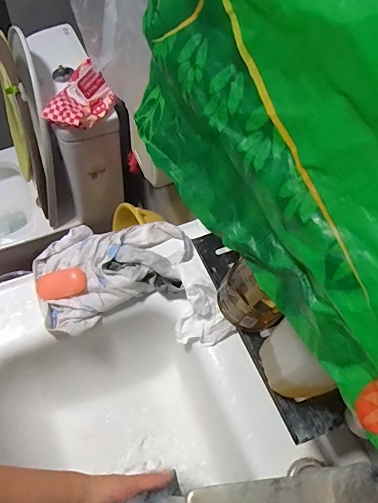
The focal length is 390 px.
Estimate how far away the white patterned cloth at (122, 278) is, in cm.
60.8
